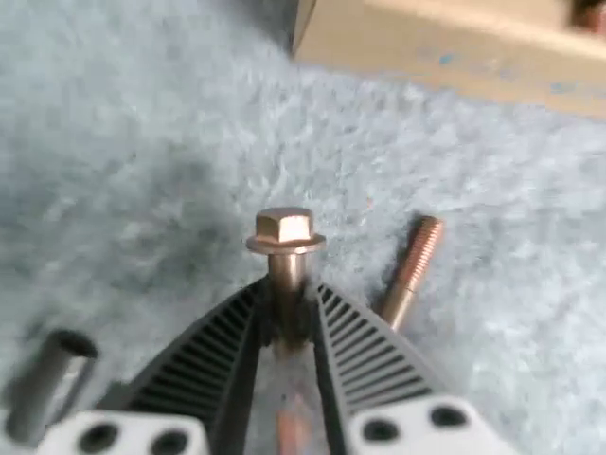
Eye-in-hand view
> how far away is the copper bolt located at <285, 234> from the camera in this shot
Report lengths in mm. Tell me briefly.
The estimated depth of the copper bolt located at <285, 234> from the camera is 111 millimetres.
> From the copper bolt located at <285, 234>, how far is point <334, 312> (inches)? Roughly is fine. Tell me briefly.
The estimated distance from point <334, 312> to the copper bolt located at <285, 234> is 1 inch.
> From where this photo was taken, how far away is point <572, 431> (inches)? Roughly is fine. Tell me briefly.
The depth of point <572, 431> is 7 inches.
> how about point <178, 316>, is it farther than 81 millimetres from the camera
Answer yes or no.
Yes
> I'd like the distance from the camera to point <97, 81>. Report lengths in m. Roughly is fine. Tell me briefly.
Point <97, 81> is at a depth of 0.15 metres.
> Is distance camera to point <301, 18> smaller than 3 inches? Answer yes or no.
No
